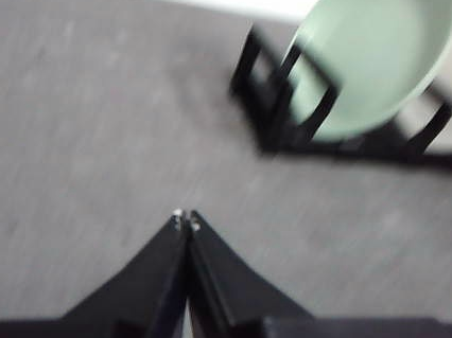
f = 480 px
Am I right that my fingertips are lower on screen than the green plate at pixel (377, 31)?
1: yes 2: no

1

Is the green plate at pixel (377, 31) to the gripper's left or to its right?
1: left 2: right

2

